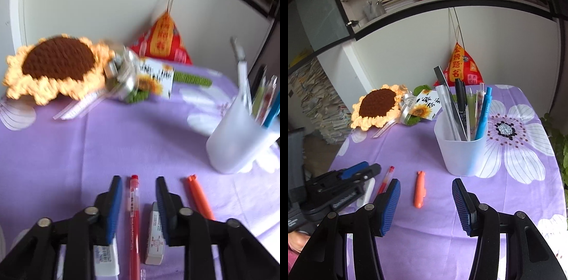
Q: I'd like to know how much farther the orange pen at (198, 197) is than the white eraser at (107, 264) from where the camera is.
A: 0.061 meters
Q: From where this photo was taken, how far away is the red pen at (134, 230)?
A: 0.131 meters
Q: How far would I have to move to get from the red pen at (134, 230) to the white eraser at (107, 264) in a straight line?
A: 0.042 meters
